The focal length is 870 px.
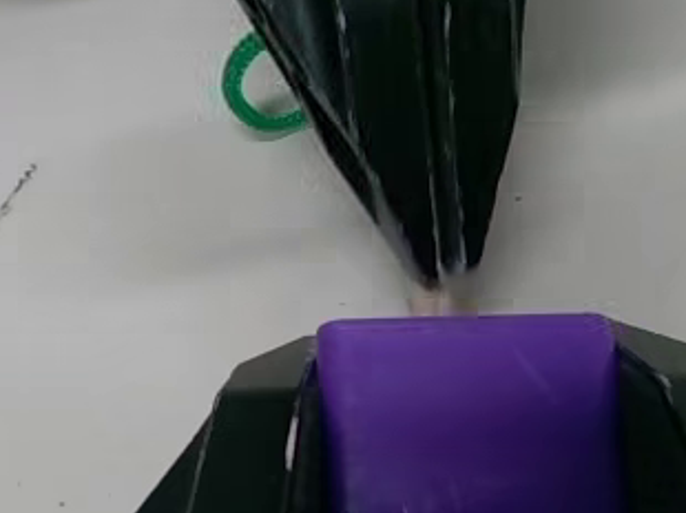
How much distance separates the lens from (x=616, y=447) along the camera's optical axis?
78mm

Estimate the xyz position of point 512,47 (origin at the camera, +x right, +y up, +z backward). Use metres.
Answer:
(0.018, 0.022, -0.090)

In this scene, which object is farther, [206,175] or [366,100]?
[206,175]

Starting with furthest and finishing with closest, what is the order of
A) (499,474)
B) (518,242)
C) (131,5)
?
(131,5), (518,242), (499,474)

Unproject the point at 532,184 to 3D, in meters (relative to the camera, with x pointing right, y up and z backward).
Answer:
(0.026, 0.010, -0.119)

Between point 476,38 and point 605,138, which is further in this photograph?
point 605,138

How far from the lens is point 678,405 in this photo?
0.070 meters

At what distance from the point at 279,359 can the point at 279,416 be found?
1.4cm

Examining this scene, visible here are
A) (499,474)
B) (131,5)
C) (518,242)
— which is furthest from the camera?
(131,5)

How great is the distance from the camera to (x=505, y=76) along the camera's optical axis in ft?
0.294

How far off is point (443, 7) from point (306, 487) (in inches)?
1.92

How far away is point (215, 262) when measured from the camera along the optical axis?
11.9 centimetres

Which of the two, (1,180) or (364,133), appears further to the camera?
(1,180)

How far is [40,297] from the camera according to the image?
0.120 m

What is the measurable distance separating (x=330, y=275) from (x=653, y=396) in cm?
5.3

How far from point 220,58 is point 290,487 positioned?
0.084 m

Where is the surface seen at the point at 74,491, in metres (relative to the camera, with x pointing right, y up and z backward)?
(-0.034, -0.030, -0.108)

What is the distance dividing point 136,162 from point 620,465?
0.268 ft

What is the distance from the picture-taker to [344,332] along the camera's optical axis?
8.5 centimetres

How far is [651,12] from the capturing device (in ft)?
0.424

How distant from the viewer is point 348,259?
0.384ft

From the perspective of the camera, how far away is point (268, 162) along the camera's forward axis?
0.125 metres
